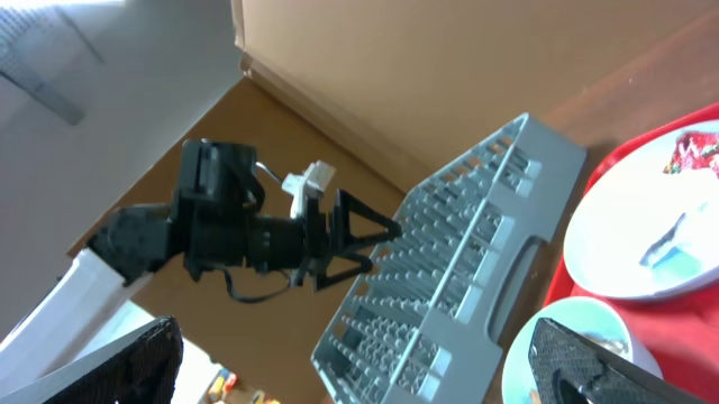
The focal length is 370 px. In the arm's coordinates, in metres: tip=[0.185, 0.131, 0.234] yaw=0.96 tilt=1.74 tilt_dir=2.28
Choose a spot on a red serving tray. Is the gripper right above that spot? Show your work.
Red serving tray: pixel (675, 324)
Spot straight below the gripper: below the picture
Error right in the picture ≈ 0.073 m
Error up in the picture ≈ 0.170 m
Picture right, in the arm's axes = (cos(yaw), sin(yaw)) = (cos(0.96), sin(0.96)) = (0.574, 0.819)
Picture up, in the arm's axes = (-sin(yaw), cos(yaw)) = (-0.819, 0.574)
Move = error right × picture right + error up × picture up = 0.073 × (0.574, 0.819) + 0.170 × (-0.819, 0.574) = (-0.097, 0.157) m
Target = tip + move = (0.185, 0.131) + (-0.097, 0.157) = (0.088, 0.288) m
Distance to move = √((-0.097)² + 0.157²) = 0.185 m
Lined up (within 0.02 m)? 0.185 ≥ 0.02, so no
